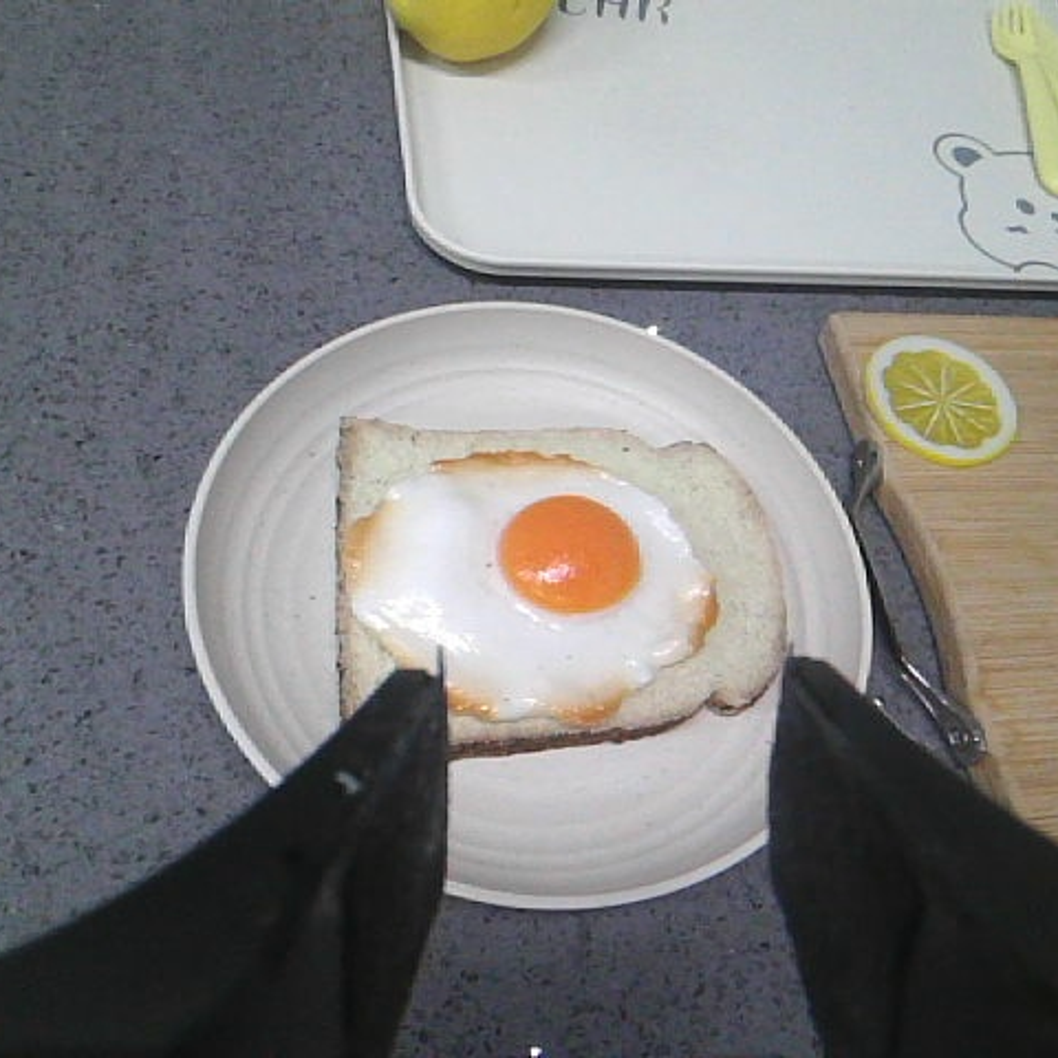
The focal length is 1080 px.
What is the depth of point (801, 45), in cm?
56.1
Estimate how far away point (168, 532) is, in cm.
32.3
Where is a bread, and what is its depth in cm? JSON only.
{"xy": [728, 673], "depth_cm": 31.7}
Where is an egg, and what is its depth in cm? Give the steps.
Position in the image: (532, 571)
Edges: (427, 469), (630, 693)
Apparent size = √((630 − 427)² + (693 − 469)²) = 302 px
Real size ≈ 8.9 cm
Depth = focal length × real size / apparent size = 1080 × 8.9 / 302 = 31.8 cm
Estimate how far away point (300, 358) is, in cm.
37.2
